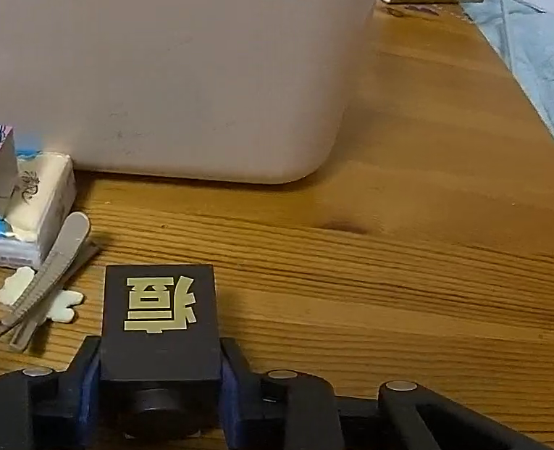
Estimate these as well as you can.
Tell me the distance from the camera to the spot at pixel (353, 417).
(A) 9 cm
(B) 5 cm
(C) 3 cm
-> A
Is the spot at pixel (387, 350) nearer than 10 cm to the camera or not?
(A) No
(B) Yes
-> A
At what distance from the camera does the spot at pixel (212, 133) appear?
(A) 20 cm
(B) 32 cm
(C) 49 cm
-> A
Measure the straight-line distance from the spot at pixel (206, 181) to the spot at pixel (353, 417).
(A) 16 cm
(B) 9 cm
(C) 26 cm
-> A
